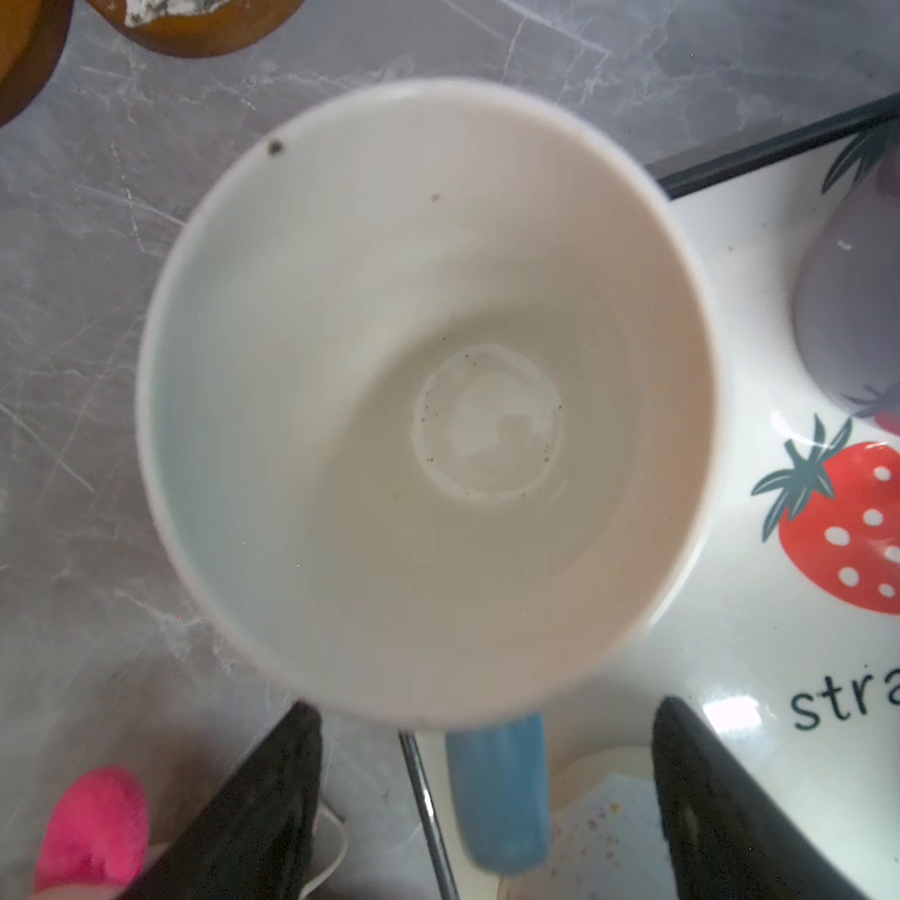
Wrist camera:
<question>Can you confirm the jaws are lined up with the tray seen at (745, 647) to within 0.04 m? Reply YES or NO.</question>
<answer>NO.</answer>
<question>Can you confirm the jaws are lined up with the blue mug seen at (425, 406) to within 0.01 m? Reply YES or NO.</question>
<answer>NO.</answer>
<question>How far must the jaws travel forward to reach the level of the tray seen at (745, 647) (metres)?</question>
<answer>0.056 m.</answer>
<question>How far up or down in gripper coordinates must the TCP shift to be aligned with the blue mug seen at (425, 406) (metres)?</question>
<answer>0.021 m up.</answer>
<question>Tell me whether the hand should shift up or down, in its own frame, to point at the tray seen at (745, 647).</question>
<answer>Down.</answer>
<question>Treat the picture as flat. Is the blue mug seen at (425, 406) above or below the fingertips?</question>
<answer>Above.</answer>
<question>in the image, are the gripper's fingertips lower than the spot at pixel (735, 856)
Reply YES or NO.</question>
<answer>NO.</answer>
